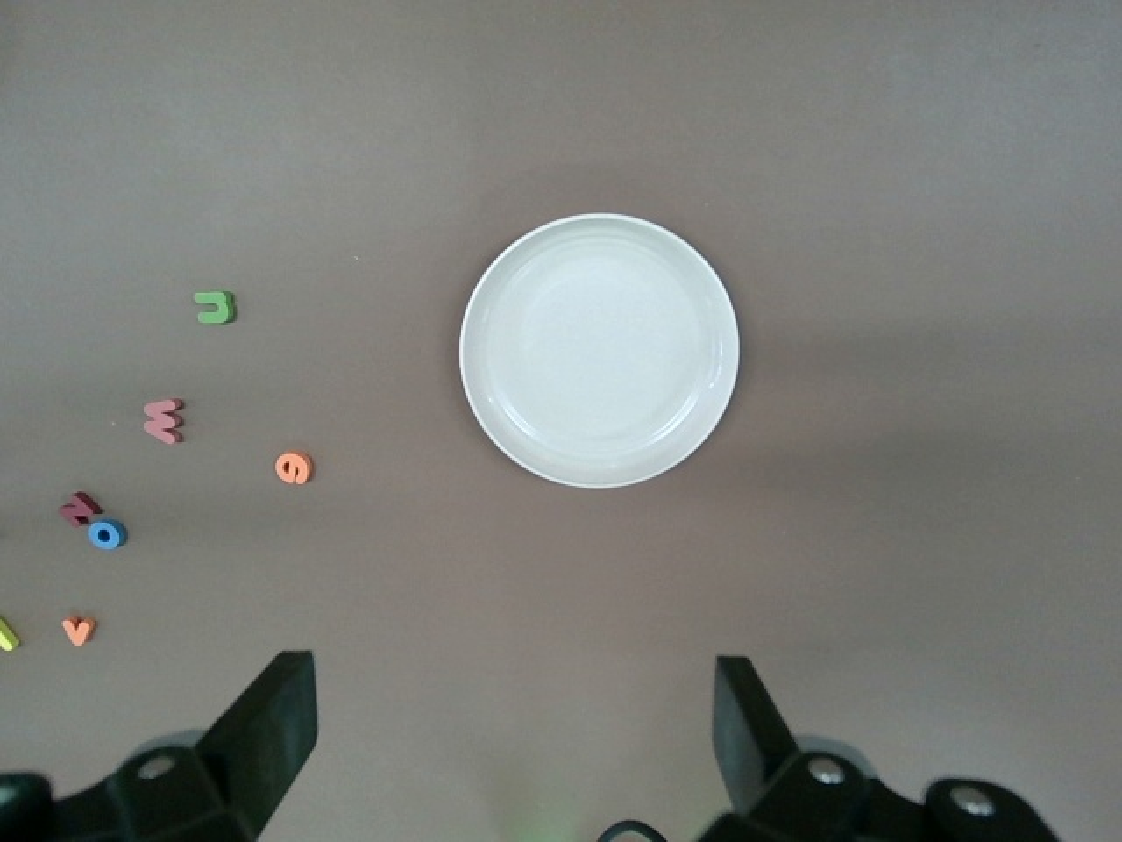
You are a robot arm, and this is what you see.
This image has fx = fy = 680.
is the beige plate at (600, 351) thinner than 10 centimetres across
no
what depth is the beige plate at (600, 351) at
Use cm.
50 centimetres.
